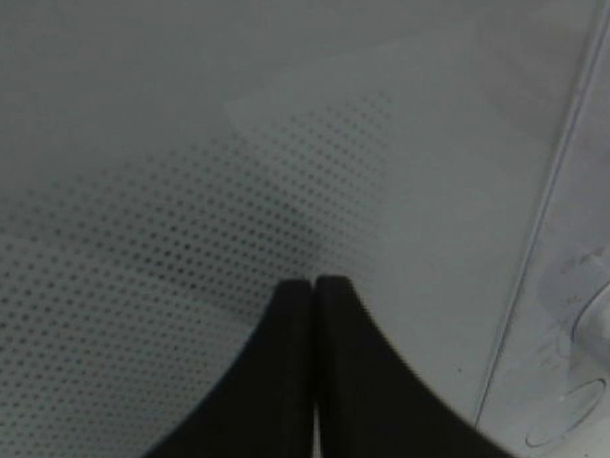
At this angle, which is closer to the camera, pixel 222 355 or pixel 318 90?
pixel 318 90

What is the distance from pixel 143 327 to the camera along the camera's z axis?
4.67 inches

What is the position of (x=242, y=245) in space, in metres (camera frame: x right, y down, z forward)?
(-0.011, 0.003, 0.120)

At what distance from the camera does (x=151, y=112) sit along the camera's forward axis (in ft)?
0.317

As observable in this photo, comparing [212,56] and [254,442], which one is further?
[212,56]

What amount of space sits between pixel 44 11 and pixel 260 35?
0.101ft

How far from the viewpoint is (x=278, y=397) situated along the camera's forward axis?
8.2cm

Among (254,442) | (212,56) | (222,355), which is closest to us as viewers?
(254,442)

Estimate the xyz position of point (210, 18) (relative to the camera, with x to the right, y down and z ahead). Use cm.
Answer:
(-1.4, -3.0, 9.3)

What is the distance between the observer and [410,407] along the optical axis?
7.9 cm

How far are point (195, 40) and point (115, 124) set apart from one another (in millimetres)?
17

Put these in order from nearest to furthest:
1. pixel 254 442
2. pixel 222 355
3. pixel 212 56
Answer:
pixel 254 442, pixel 212 56, pixel 222 355

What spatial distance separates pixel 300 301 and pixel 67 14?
0.180 feet

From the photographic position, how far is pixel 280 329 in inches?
3.89

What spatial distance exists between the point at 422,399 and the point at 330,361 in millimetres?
15

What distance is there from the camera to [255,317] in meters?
0.132

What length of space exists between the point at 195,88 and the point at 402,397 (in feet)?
0.173

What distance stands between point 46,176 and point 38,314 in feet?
0.081

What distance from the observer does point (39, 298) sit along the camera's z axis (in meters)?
0.105

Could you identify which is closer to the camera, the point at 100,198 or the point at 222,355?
the point at 100,198

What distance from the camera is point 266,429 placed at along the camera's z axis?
0.246 feet

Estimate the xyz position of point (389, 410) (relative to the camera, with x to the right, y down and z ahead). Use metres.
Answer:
(0.010, 0.021, 0.078)

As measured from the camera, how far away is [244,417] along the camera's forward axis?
3.06 inches
